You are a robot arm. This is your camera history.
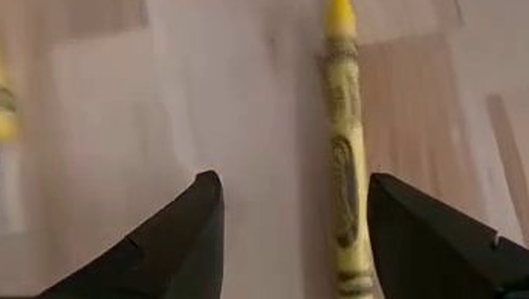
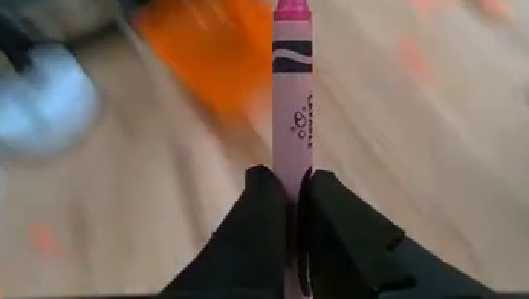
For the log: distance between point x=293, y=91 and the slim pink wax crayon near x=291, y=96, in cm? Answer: around 0.1cm
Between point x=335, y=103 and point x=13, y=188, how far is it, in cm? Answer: around 34.3cm
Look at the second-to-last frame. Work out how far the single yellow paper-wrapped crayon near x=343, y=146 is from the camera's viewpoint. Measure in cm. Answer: around 13.3cm
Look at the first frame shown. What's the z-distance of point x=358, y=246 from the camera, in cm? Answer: around 13.1cm
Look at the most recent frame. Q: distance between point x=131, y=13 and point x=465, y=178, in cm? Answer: around 44.8cm
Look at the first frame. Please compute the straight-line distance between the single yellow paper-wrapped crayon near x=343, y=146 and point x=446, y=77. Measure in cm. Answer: around 3.6cm
